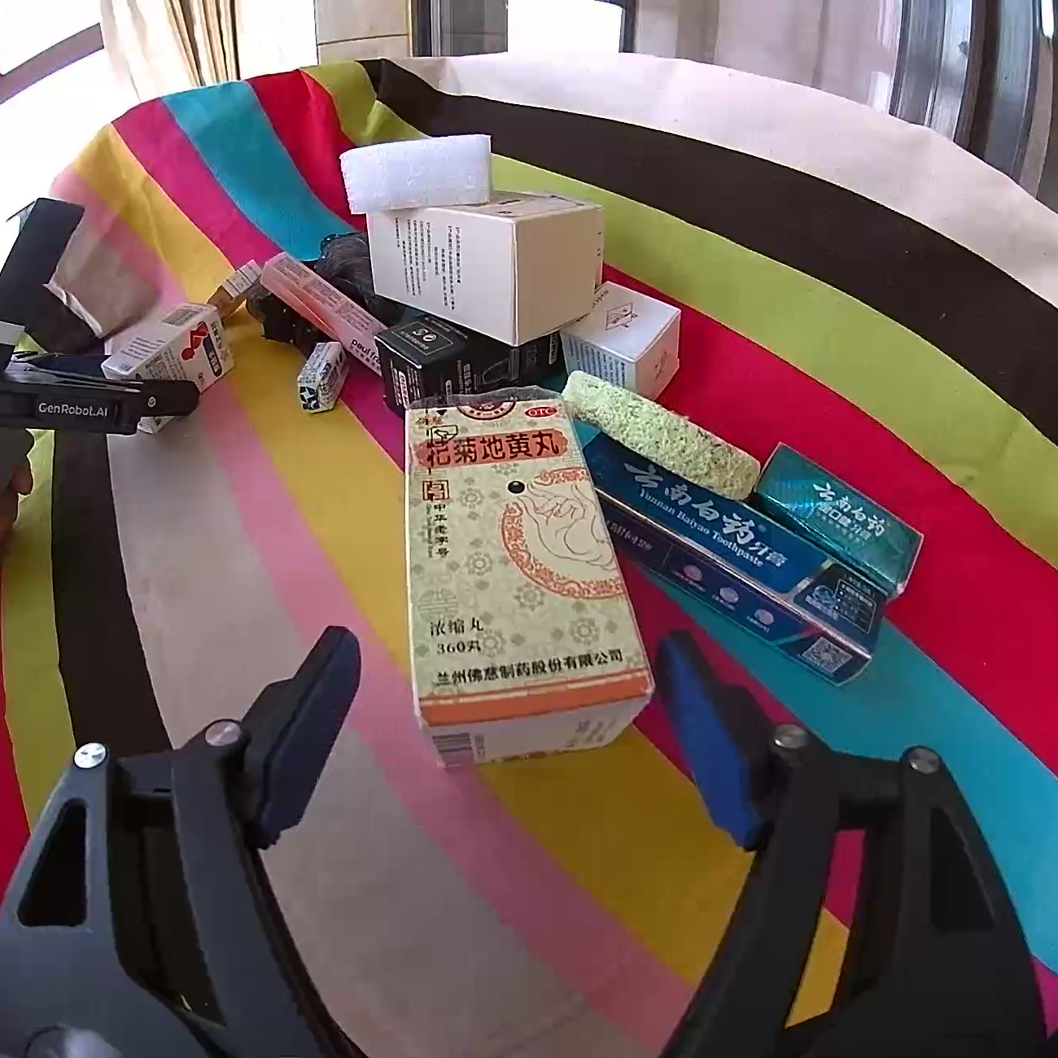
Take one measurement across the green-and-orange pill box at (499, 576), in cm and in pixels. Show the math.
Actual size ≈ 4.6 cm
Edge pixels: (407, 589), (617, 561)
Apparent size = √((617 − 407)² + (589 − 561)²) = 212 px
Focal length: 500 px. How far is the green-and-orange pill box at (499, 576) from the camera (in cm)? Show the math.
Distance = focal length × actual size / apparent size = 500 × 4.6 / 212 = 10.8 cm
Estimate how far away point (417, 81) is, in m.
0.296
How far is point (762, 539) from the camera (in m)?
0.150
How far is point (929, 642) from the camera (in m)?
0.144
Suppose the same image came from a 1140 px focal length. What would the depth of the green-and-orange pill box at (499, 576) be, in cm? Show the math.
Distance = focal length × actual size / apparent size = 1140 × 4.6 / 212 = 24.7 cm
